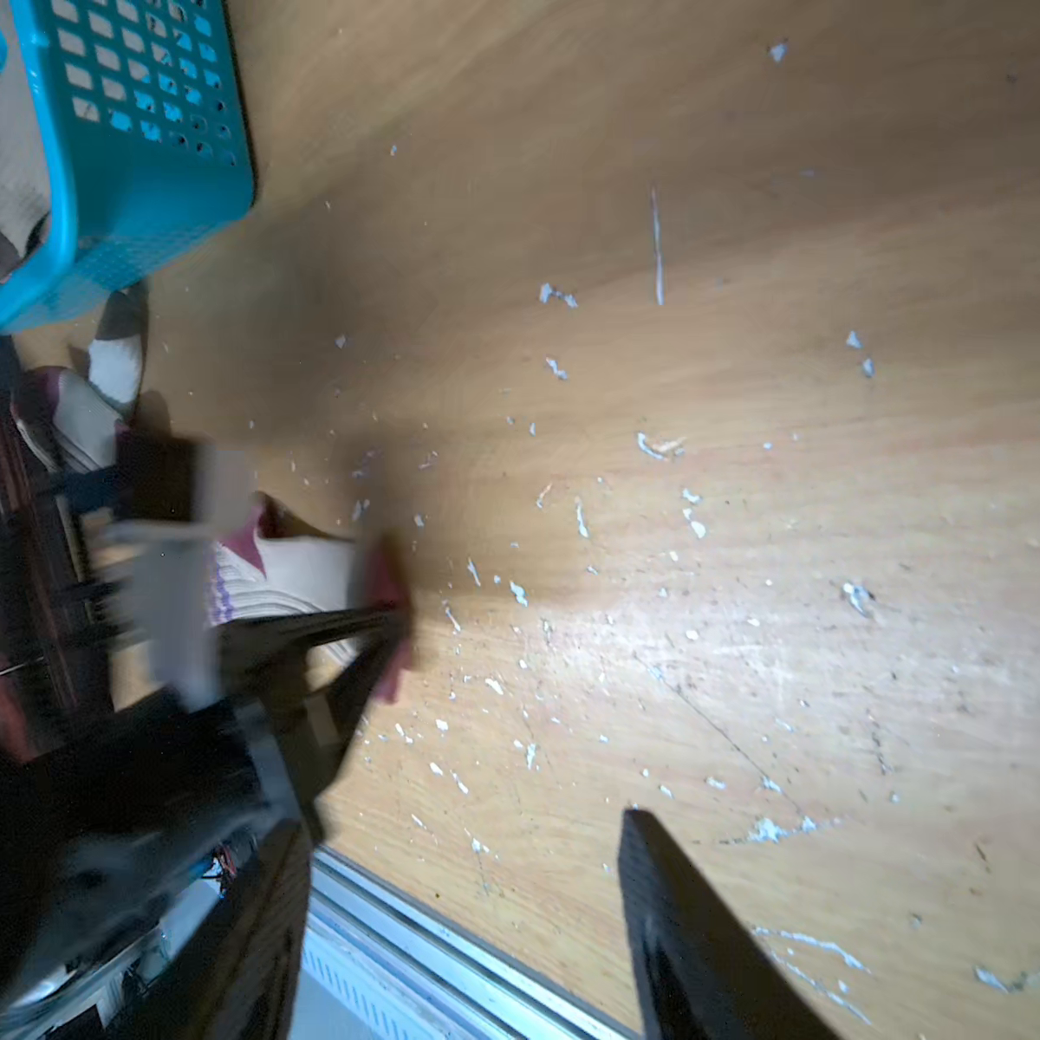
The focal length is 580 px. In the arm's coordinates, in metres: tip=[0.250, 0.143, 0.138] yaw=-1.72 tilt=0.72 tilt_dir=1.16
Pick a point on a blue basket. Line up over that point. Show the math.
Blue basket: pixel (147, 134)
Spot straight below the gripper: (713, 588)
Error right in the picture: about -0.225 m
Error up in the picture: about 0.147 m
Picture right, in the arm's axes = (cos(yaw), sin(yaw)) = (cos(-1.72), sin(-1.72)) = (-0.149, -0.989)
Picture up, in the arm's axes = (-sin(yaw), cos(yaw)) = (0.989, -0.149)
Move = error right * picture right + error up * picture up = -0.225 * (-0.149, -0.989) + 0.147 * (0.989, -0.149) = (0.179, 0.201) m
Goal = tip + move = (0.250, 0.143) + (0.179, 0.201) = (0.429, 0.344) m
Length of the move = sqrt(0.179^2 + 0.201^2) = 0.269 m
Lined up before the move (within 0.02 m)? 0.269 >= 0.02, so no
